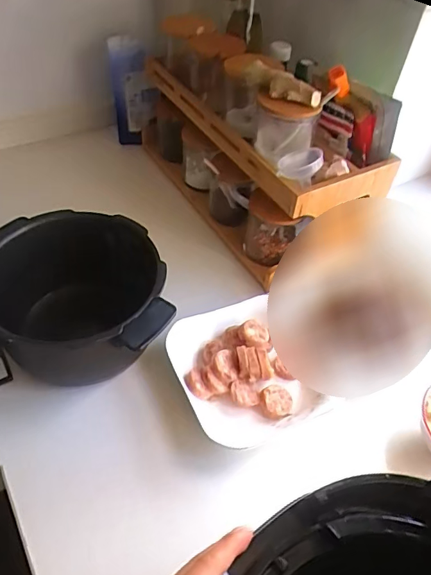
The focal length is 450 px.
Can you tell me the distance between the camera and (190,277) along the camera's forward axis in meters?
0.739

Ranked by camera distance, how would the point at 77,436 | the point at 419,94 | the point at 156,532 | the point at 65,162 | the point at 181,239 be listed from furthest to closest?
the point at 65,162 > the point at 181,239 > the point at 419,94 > the point at 77,436 > the point at 156,532

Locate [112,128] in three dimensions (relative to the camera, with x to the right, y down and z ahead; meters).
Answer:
(-0.207, -0.319, 0.910)

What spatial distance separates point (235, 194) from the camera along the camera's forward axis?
68.7 centimetres

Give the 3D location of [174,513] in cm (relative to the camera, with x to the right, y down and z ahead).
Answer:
(-4.0, 22.4, 45.0)

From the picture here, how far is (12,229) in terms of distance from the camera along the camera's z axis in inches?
21.07

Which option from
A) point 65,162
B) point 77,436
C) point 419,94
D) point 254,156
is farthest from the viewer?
point 65,162

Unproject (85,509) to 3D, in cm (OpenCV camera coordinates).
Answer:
(-12.9, 22.0, 44.9)

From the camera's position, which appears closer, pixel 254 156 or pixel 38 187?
pixel 254 156

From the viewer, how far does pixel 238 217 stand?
72.1 cm

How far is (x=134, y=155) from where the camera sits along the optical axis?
0.876m

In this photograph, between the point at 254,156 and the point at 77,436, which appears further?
the point at 254,156

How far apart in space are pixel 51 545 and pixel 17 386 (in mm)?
179

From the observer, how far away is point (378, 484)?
318 millimetres

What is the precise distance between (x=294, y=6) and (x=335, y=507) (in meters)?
0.725

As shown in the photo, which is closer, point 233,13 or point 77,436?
point 77,436

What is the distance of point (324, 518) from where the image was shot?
0.306m

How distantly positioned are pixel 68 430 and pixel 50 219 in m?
0.248

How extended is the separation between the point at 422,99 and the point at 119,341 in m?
0.547

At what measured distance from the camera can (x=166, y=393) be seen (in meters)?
0.516

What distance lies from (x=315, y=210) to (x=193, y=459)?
33.0 centimetres

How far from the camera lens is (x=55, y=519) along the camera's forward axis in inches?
17.32

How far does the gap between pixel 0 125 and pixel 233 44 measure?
0.424 meters
